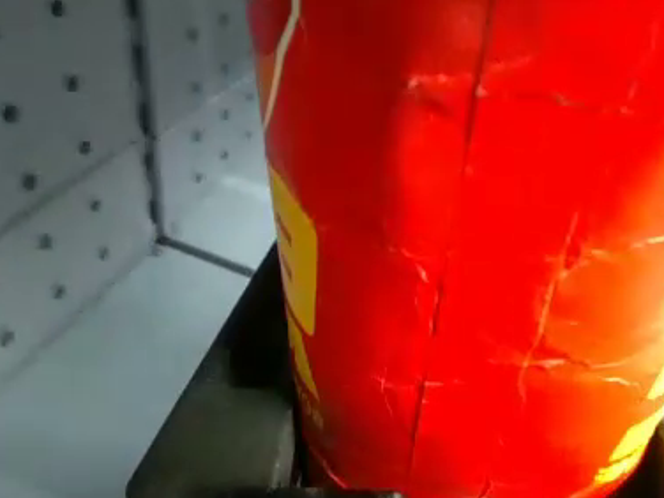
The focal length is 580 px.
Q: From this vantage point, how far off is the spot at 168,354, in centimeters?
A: 22.8 cm
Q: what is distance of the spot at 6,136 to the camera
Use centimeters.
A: 18.8 cm
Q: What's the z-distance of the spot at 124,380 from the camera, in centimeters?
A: 21.7 cm
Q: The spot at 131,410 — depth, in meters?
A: 0.210 m
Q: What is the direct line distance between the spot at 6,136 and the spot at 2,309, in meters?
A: 0.059 m
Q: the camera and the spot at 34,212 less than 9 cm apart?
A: no
